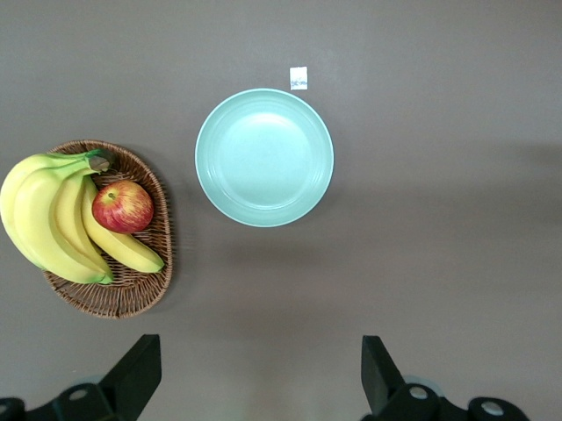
Question: If the gripper moved right, as seen from its wrist camera, would that carry it toward the apple?
Answer: No

Question: In the camera image, which side of the banana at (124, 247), right or left, is the one farther from the gripper?
Answer: Left

Question: To remove the banana from the shot by discarding one half, left or right, which half goes?
Answer: Left

Question: To line the small tag at (297, 74) up vertically with the apple in the picture, must the small tag at (297, 74) slide to the left?
Answer: Yes

Question: If y grows downward from the top of the photo, does the small tag at (297, 74) have a smaller y than the apple?
Answer: Yes

